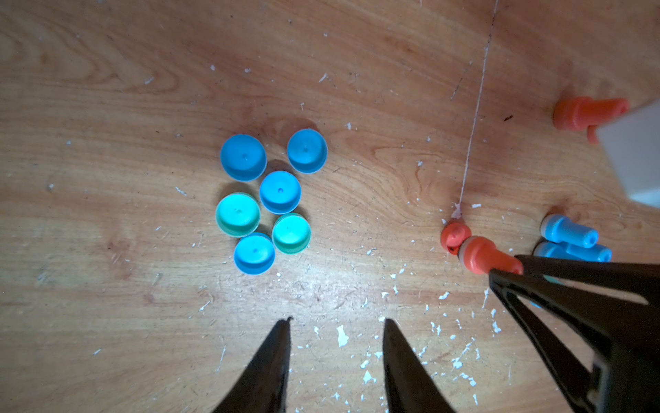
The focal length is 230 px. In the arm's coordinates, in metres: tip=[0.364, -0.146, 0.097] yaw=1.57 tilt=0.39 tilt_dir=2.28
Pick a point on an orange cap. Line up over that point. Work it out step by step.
Orange cap: pixel (454, 237)
Spot straight below the gripper: (302, 253)
Gap right in the image: about 0.128 m
Gap up in the image: about -0.002 m
Image right, in the arm's axes = (cos(yaw), sin(yaw)) = (cos(1.57), sin(1.57)) = (0.001, 1.000)
Image up, in the arm's axes = (-sin(yaw), cos(yaw)) = (-1.000, 0.001)
Move = gap right * image right + gap up * image up = 0.128 * (0.001, 1.000) + (-0.002) * (-1.000, 0.001) = (0.002, 0.128) m
New position = tip + move = (0.364, -0.146) + (0.002, 0.128) = (0.366, -0.018) m
Length of the move = sqrt(0.002^2 + 0.128^2) = 0.128 m
Lined up to begin with (within 0.02 m)? 0.128 >= 0.02, so no
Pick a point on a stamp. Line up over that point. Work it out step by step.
Stamp: pixel (481, 255)
Spot straight below the gripper: (302, 253)
Gap right in the image: about 0.131 m
Gap up in the image: about -0.008 m
Image right, in the arm's axes = (cos(yaw), sin(yaw)) = (cos(1.57), sin(1.57)) = (0.001, 1.000)
Image up, in the arm's axes = (-sin(yaw), cos(yaw)) = (-1.000, 0.001)
Move = gap right * image right + gap up * image up = 0.131 * (0.001, 1.000) + (-0.008) * (-1.000, 0.001) = (0.008, 0.131) m
New position = tip + move = (0.364, -0.146) + (0.008, 0.131) = (0.372, -0.015) m
Length of the move = sqrt(0.008^2 + 0.131^2) = 0.131 m
Lined up to begin with (within 0.02 m)? 0.131 >= 0.02, so no
